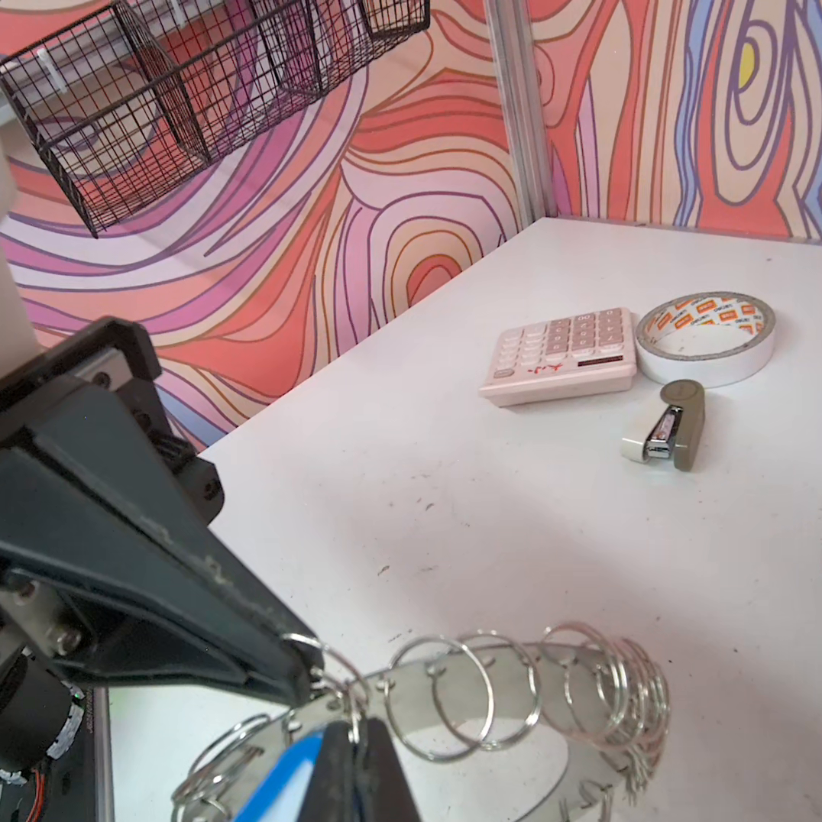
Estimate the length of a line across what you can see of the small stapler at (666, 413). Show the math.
Physical size: about 5.7 cm
Endpoints: (658, 457), (673, 380)
Apparent size = sqrt((673 - 658)^2 + (457 - 380)^2) = 78 px
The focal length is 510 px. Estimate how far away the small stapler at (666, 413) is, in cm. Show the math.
Distance from the camera = focal length * physical size / apparent size = 510 * 5.7 / 78 = 37.3 cm
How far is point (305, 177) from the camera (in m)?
0.618
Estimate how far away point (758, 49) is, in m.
0.454
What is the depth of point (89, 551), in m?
0.103
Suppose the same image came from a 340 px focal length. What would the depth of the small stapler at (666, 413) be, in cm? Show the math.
Distance from the camera = focal length * physical size / apparent size = 340 * 5.7 / 78 = 24.8 cm
